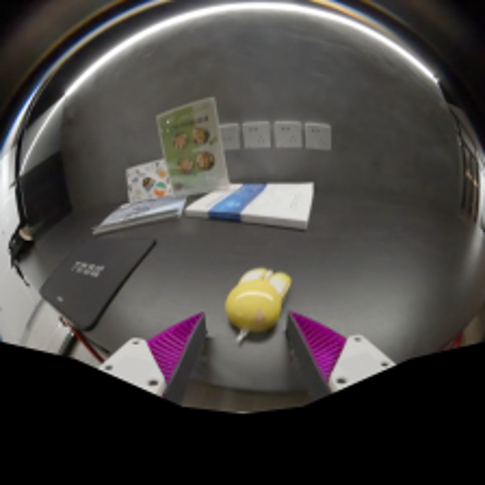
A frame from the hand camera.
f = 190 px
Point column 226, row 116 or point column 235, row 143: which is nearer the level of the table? point column 235, row 143
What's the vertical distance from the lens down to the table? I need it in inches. 7.1
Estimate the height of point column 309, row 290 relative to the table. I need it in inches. 0.0
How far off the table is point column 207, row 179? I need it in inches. 2.5
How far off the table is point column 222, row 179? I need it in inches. 2.4
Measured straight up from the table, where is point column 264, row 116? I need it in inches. 10.2
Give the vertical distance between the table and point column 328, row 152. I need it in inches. 5.5
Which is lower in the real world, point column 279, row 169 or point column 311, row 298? point column 311, row 298
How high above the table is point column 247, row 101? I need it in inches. 12.6
